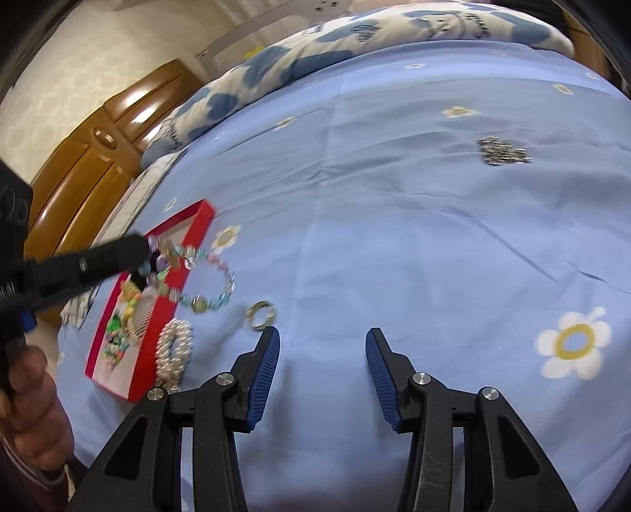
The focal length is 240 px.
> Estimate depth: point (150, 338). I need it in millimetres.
Approx. 190 mm.
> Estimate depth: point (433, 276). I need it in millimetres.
Approx. 136 mm.
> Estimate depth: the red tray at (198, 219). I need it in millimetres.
Approx. 291 mm.
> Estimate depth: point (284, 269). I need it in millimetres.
Approx. 195 mm.
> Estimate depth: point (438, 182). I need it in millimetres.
Approx. 178 mm.
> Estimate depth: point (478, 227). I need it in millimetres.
Approx. 138 mm.
